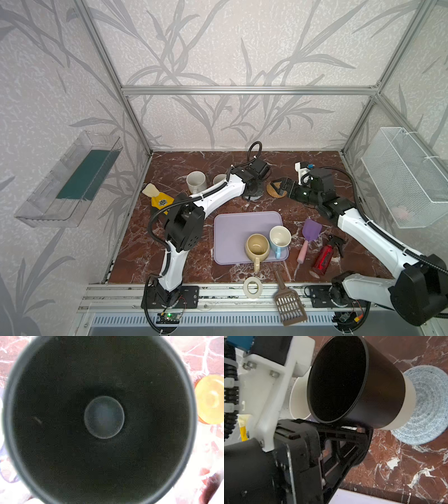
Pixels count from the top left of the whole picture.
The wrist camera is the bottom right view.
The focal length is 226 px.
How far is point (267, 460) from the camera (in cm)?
15.9
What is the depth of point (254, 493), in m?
0.15
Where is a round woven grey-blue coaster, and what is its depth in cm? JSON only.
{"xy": [432, 410], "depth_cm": 30.3}
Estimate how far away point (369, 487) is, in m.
0.34
